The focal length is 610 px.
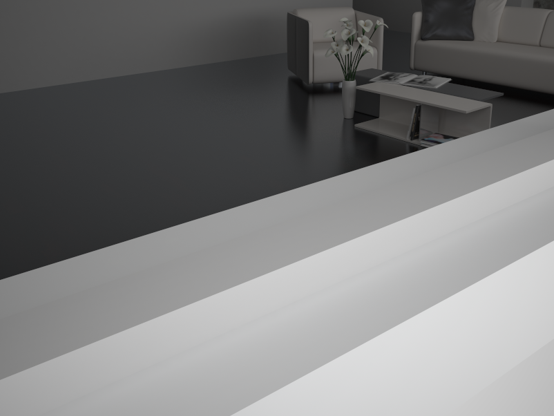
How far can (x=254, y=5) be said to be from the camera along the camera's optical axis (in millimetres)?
7234

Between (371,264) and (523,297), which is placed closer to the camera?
(371,264)

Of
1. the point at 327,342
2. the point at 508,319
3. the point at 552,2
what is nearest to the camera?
the point at 327,342

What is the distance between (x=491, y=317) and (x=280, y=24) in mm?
6294

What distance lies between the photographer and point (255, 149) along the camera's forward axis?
13.7ft

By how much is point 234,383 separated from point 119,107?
4874 mm

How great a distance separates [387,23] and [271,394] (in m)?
9.06

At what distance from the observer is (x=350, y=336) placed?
78 cm

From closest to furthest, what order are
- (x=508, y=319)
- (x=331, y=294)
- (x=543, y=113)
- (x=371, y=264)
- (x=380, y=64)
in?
(x=331, y=294) < (x=371, y=264) < (x=543, y=113) < (x=508, y=319) < (x=380, y=64)

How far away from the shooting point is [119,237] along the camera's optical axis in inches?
118

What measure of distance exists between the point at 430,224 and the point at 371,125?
12.1 feet

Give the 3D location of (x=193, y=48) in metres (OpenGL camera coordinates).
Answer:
(-0.98, 1.85, -6.93)

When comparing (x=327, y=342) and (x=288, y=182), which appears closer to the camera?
(x=327, y=342)

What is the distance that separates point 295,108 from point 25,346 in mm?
4617

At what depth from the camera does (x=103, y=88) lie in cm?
599

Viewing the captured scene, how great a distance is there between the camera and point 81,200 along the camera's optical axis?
3401 millimetres

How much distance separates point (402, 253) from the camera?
0.98 meters

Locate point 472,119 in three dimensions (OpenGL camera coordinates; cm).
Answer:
(134, 60, -413)

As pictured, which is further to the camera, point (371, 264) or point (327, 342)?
point (371, 264)

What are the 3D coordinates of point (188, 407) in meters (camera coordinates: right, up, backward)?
(-0.09, -0.21, -0.68)

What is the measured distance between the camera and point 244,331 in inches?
31.4

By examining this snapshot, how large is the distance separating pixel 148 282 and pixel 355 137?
3701 mm

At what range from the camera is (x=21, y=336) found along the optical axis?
0.70 meters
